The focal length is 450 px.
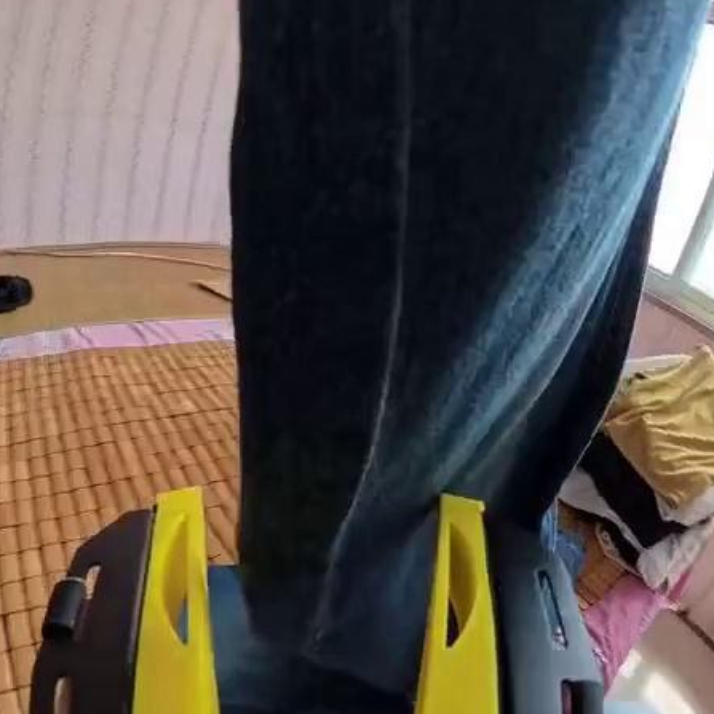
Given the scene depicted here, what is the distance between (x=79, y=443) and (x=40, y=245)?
157.6 cm

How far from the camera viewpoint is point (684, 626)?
4.686 ft

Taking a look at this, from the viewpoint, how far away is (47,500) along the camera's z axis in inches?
19.61

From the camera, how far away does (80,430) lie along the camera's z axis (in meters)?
0.659

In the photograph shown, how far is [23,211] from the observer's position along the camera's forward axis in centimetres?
161.0

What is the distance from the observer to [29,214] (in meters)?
1.630

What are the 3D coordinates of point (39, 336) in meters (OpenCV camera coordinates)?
(-0.757, -0.094, 0.942)

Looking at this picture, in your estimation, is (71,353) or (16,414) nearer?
(16,414)

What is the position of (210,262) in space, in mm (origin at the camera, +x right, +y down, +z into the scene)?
(-605, -416, 1861)

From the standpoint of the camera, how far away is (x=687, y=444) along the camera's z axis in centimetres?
69.1

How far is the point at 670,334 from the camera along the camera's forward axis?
1.647 m

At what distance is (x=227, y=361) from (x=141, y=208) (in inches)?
52.30

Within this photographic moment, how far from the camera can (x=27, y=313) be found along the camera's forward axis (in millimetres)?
1050

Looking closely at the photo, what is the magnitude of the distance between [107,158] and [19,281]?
928mm

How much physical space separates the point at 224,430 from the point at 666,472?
0.783m

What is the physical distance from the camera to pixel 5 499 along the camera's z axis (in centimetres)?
47.5

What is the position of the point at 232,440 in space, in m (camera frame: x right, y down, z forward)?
(-0.214, 0.137, 0.747)

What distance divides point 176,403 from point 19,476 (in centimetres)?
33.1

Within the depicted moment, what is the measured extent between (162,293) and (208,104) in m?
1.089
